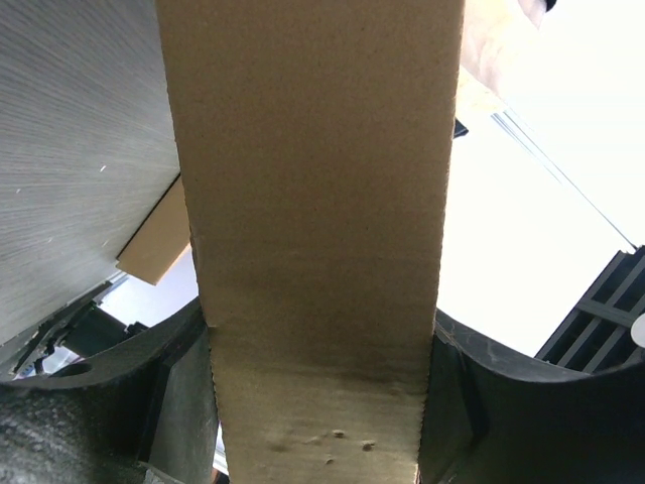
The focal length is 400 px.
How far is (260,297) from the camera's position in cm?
9.3

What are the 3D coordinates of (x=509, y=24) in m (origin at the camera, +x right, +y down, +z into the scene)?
(0.234, -0.276, 0.491)

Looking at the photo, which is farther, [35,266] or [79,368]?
[35,266]

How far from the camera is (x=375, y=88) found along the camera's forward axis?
72 mm

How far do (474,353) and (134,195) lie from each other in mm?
377

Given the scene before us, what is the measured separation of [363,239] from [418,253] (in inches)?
0.49

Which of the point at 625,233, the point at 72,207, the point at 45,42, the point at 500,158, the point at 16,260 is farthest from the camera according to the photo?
the point at 625,233

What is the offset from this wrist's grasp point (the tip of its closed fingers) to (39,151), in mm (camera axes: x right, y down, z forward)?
(-125, -60, 27)

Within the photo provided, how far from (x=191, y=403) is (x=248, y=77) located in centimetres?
7.6

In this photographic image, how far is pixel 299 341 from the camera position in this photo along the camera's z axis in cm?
9.8

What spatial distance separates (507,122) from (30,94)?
952 mm

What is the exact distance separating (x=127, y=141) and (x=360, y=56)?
0.799 feet

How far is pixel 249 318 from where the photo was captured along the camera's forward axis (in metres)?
0.096

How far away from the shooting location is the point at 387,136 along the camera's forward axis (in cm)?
7.5

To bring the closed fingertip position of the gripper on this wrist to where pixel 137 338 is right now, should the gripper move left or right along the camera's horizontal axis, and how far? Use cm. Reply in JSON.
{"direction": "left", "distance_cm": 4.0}

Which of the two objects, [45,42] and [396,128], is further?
[45,42]

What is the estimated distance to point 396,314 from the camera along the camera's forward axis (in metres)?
0.092

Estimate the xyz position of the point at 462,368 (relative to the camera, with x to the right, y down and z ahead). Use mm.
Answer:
(28, 25, 80)

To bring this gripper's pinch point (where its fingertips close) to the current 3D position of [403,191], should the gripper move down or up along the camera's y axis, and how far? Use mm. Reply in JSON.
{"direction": "up", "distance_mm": 29}

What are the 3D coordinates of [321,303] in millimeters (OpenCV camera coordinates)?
(0, 14, 92)

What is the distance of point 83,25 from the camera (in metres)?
0.145

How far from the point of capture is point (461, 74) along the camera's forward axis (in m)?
0.467

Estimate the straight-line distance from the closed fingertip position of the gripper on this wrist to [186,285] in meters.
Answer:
0.750

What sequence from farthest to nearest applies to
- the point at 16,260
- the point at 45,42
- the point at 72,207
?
the point at 72,207, the point at 16,260, the point at 45,42

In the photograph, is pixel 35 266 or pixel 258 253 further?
pixel 35 266

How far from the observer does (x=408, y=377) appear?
0.100 meters

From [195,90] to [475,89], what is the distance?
480mm
